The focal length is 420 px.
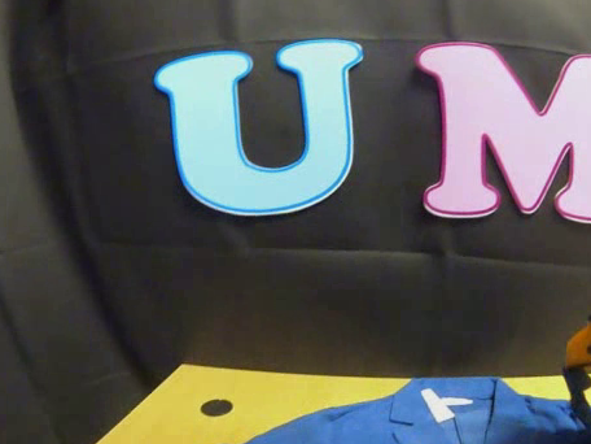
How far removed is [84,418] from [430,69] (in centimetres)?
110.0

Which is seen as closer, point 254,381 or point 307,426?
point 307,426

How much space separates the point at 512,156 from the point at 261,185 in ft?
1.329

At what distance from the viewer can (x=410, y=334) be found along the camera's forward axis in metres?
0.679

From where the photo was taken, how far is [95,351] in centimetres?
82.1

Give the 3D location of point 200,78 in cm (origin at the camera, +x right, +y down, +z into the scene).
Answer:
(-15.8, -28.1, 65.6)

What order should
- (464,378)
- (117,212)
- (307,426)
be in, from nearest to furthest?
(307,426) → (464,378) → (117,212)

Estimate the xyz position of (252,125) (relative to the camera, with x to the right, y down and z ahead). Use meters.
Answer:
(-0.070, -0.181, 0.661)

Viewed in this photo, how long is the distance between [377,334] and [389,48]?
21.55 inches

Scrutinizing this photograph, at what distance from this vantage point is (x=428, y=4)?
1.869ft

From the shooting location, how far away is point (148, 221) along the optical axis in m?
0.732

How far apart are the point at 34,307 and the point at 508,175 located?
3.130 feet

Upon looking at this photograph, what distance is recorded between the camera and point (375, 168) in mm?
638

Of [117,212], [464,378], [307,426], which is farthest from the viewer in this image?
[117,212]

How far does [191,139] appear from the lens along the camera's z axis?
26.68 inches

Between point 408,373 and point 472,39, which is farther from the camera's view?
point 408,373

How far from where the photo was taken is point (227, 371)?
773 millimetres

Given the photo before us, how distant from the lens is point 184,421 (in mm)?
599

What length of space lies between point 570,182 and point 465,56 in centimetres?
27.8

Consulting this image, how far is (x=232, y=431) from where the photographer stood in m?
0.565

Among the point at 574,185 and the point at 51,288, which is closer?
the point at 574,185

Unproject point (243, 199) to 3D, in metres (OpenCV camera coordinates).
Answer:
(-0.086, -0.044, 0.681)

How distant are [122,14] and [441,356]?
94.2 centimetres
